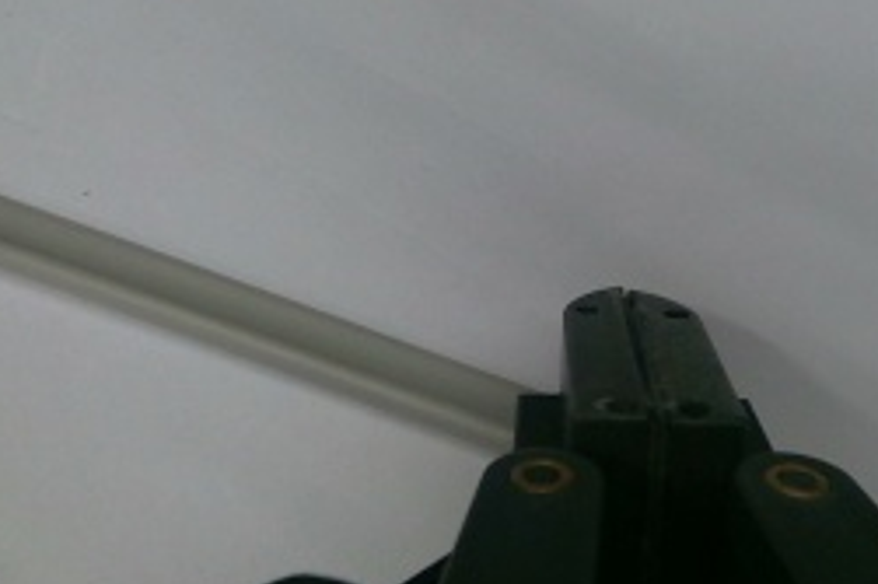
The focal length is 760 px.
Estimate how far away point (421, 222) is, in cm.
12.4
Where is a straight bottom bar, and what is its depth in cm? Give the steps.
Position in the image: (138, 285)
Endpoints: (145, 320), (169, 255)
Apparent size = √((169 - 145)² + (320 - 255)²) = 69 px
Actual size ≈ 1.1 cm
Distance from the camera = focal length × actual size / apparent size = 760 × 1.1 / 69 = 12.1 cm
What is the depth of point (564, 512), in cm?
6.7
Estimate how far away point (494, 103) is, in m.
0.13
